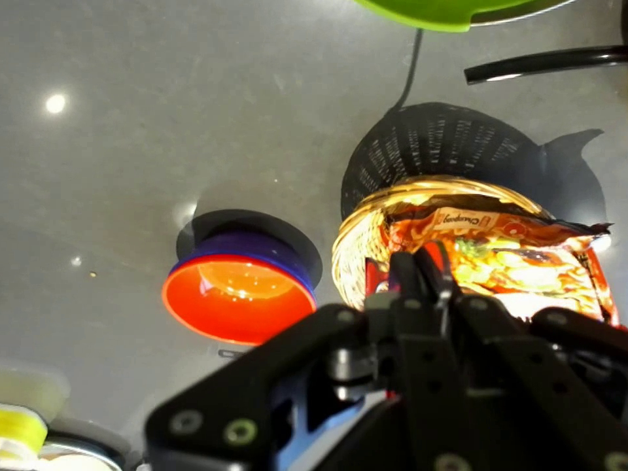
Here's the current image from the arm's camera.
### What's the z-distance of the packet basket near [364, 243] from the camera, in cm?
Looks like 34.9 centimetres.

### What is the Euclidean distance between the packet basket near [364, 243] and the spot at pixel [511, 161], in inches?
That's roughly 5.1 inches.

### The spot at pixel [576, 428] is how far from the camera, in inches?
I'd estimate 2.9 inches.

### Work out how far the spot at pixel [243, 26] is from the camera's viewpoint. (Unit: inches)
12.3 inches, roughly.

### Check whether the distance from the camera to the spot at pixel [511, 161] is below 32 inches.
yes

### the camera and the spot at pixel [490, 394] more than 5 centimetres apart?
yes

